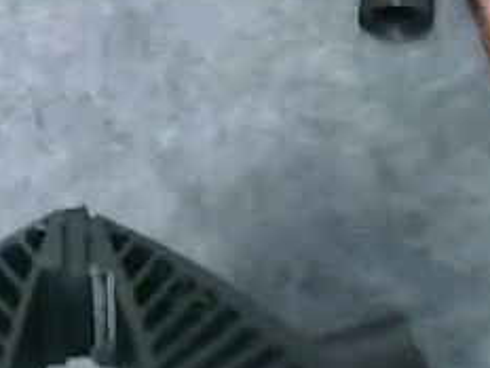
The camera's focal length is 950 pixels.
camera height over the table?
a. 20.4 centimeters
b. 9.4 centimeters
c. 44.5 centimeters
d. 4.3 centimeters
a
